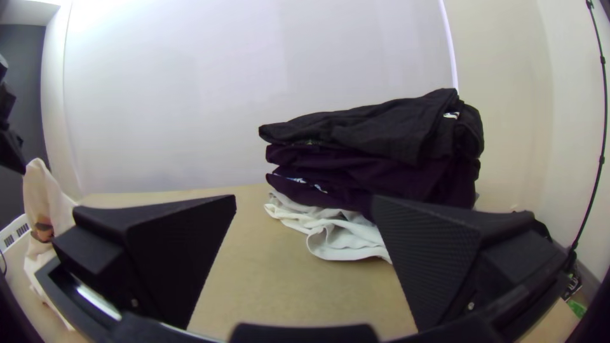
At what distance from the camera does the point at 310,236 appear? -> 0.279 m
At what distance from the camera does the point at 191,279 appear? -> 0.060 m
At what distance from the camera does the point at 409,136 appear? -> 0.203 m
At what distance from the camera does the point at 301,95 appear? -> 0.649 m
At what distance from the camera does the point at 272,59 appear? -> 0.623 m
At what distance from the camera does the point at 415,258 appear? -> 0.064 m
